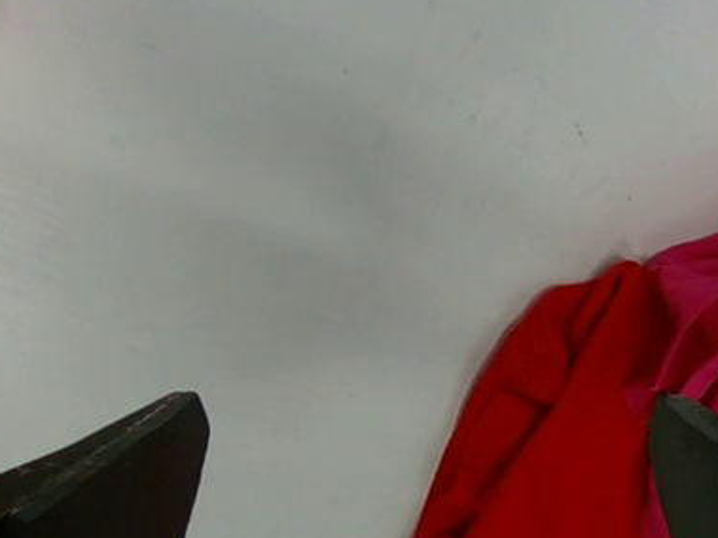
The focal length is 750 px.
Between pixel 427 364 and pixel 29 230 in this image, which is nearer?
pixel 29 230

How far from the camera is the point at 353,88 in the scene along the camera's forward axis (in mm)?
281

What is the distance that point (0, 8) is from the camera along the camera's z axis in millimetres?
236

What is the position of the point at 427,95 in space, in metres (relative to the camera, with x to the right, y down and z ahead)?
(0.027, -0.067, 0.292)

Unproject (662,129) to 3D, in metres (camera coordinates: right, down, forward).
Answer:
(0.140, -0.064, 0.337)

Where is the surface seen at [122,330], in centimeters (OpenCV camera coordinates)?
(-8.7, 2.3, 28.3)

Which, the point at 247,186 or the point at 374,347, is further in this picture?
the point at 374,347

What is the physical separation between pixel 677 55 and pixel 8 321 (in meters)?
0.292

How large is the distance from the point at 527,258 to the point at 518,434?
0.082m

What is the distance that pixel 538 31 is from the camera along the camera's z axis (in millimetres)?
299

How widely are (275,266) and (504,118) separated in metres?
0.111

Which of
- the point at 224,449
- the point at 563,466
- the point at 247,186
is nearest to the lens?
the point at 247,186

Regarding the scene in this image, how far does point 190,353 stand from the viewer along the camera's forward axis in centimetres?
29.5

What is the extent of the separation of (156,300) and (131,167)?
5.0cm

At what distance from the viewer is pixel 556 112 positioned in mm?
314

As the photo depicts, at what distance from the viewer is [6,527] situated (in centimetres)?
8.4

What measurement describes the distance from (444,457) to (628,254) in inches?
5.24

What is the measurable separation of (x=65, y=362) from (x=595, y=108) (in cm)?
23.7

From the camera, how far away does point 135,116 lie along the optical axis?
26.0 centimetres

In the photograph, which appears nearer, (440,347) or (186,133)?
(186,133)

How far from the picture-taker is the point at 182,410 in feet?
0.459

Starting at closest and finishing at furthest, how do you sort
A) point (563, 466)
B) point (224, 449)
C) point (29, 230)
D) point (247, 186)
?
1. point (29, 230)
2. point (247, 186)
3. point (224, 449)
4. point (563, 466)

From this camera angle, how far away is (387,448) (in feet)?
1.133
